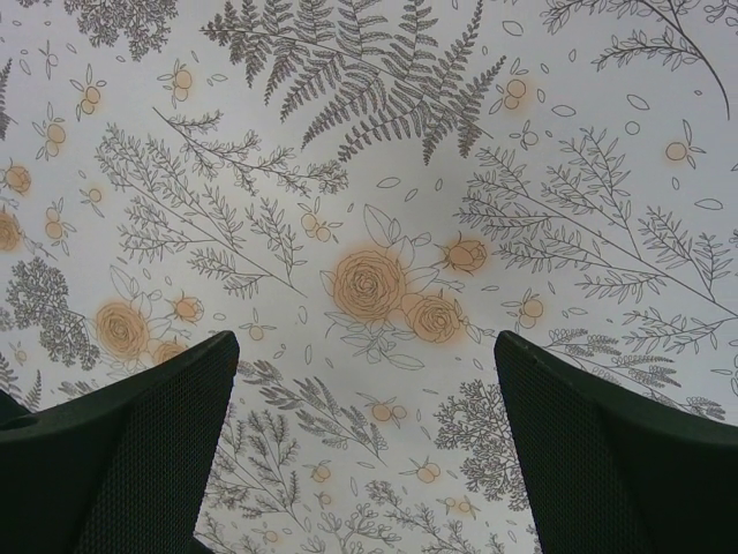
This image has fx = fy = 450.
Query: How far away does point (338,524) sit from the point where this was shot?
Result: About 0.296 m.
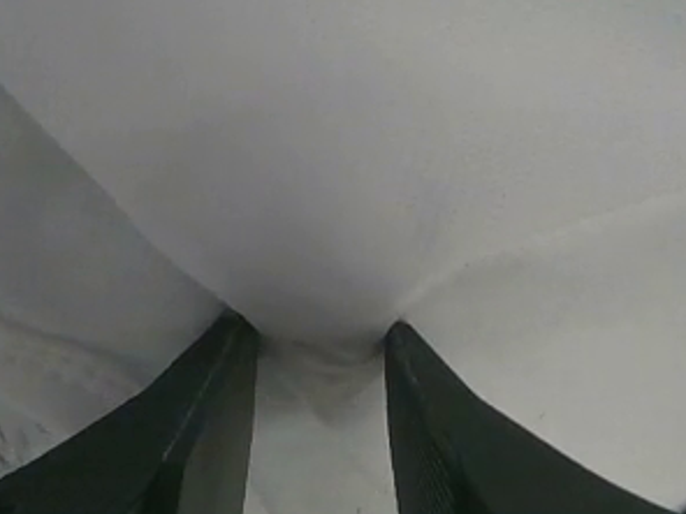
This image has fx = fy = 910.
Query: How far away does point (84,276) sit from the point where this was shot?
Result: About 0.139 m.
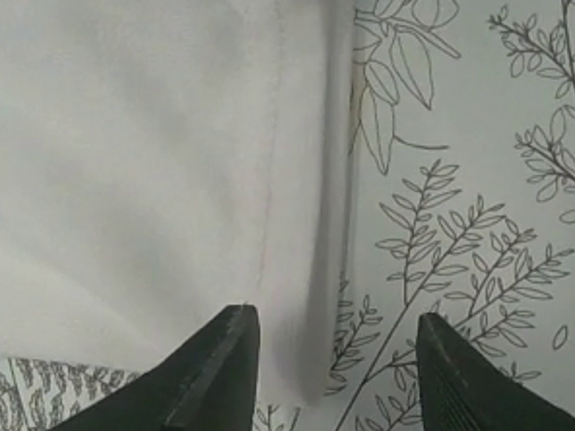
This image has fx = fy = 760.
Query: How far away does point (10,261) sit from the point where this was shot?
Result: About 0.191 m.
